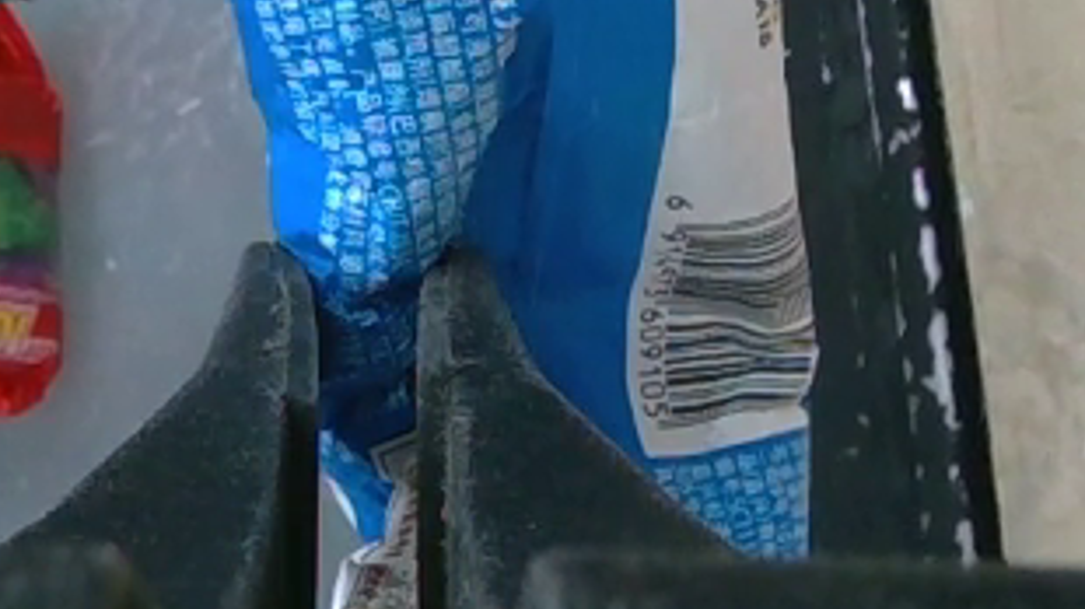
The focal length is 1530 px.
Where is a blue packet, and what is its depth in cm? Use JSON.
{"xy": [523, 71], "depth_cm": 12.7}
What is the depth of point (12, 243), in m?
0.578
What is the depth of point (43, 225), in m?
0.594
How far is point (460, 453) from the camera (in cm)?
9.0
